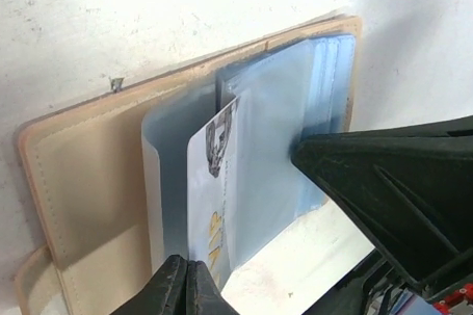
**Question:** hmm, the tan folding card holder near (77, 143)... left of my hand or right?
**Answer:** left

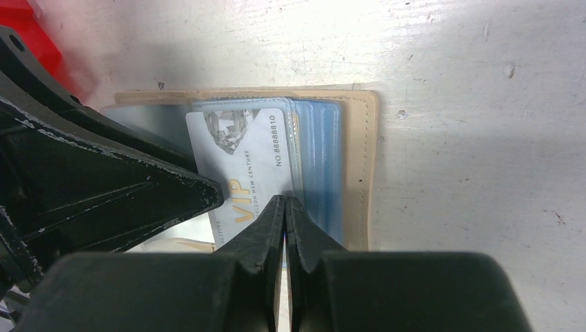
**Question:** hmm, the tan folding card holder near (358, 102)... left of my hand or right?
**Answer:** right

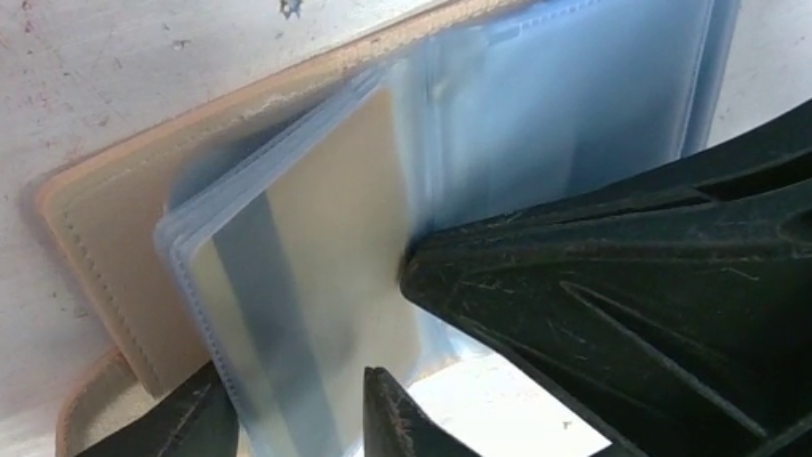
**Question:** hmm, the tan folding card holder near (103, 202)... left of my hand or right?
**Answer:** left

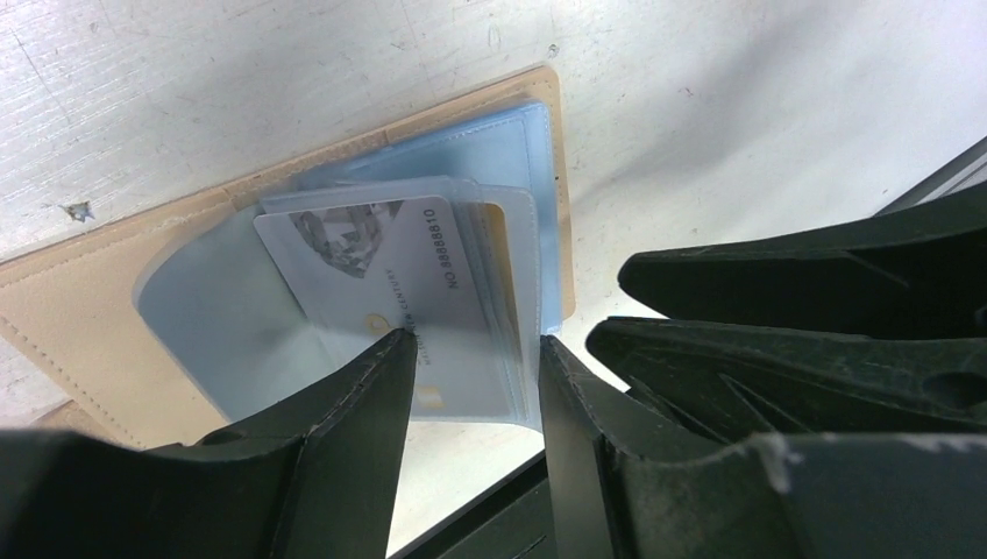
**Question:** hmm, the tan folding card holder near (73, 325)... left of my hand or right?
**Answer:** left

